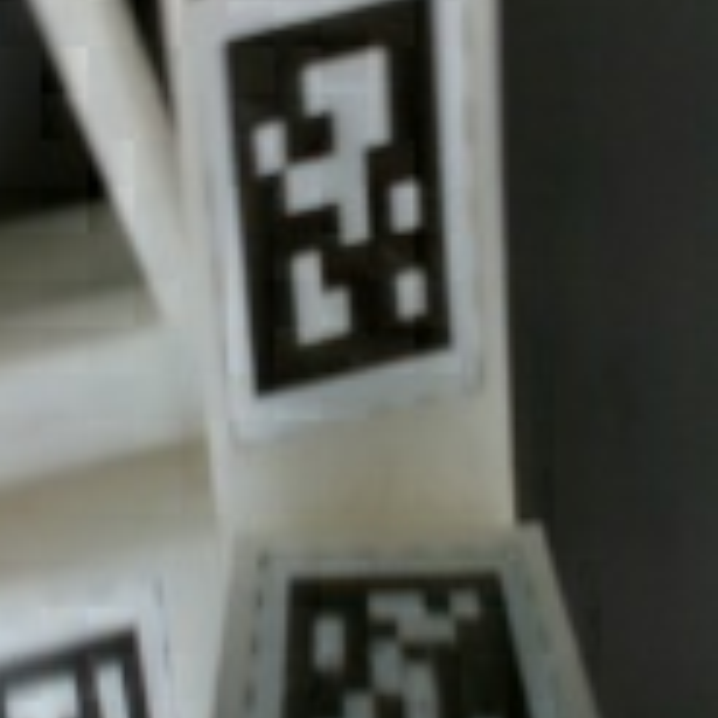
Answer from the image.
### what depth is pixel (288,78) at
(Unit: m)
0.094 m

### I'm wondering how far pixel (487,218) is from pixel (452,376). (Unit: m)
0.010 m

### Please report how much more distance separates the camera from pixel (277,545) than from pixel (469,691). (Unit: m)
0.026 m

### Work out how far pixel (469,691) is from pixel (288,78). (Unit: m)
0.040 m

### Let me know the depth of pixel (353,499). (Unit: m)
0.101 m

